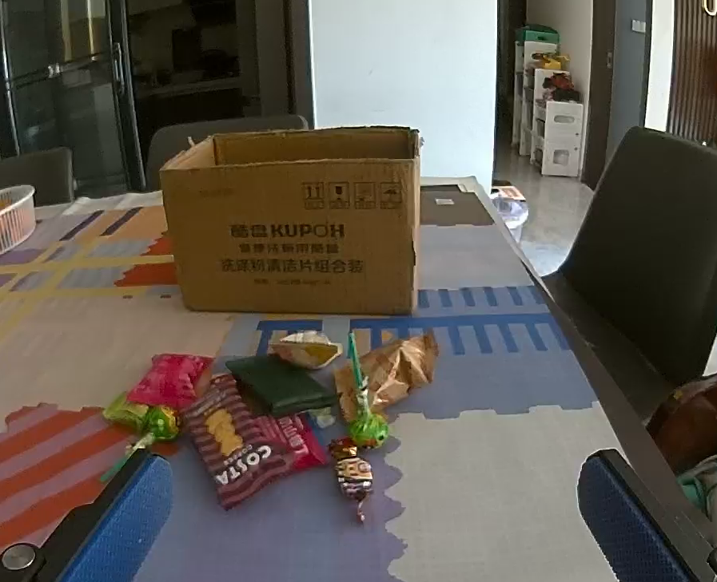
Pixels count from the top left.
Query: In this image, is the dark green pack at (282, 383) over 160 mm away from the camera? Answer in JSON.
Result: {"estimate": true}
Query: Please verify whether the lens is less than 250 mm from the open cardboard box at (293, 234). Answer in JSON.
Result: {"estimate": false}
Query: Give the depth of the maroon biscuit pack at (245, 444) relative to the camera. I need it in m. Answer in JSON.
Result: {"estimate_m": 0.285}
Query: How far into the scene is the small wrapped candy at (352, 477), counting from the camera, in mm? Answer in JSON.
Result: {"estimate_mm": 272}
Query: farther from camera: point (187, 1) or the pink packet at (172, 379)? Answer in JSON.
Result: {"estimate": "point (187, 1)"}
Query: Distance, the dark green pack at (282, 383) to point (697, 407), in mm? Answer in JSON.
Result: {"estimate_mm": 392}
